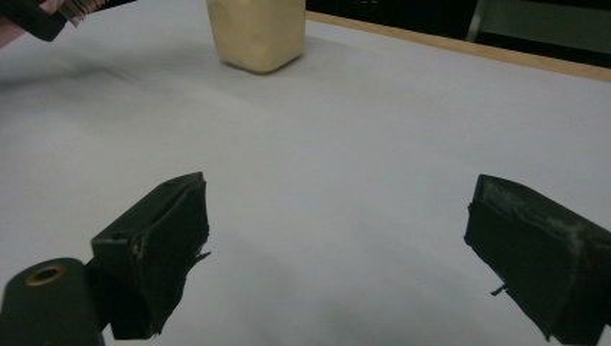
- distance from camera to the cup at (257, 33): 30 cm
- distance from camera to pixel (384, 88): 31 cm
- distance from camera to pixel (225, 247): 18 cm
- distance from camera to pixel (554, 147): 24 cm
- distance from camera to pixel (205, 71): 35 cm
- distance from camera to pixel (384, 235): 18 cm
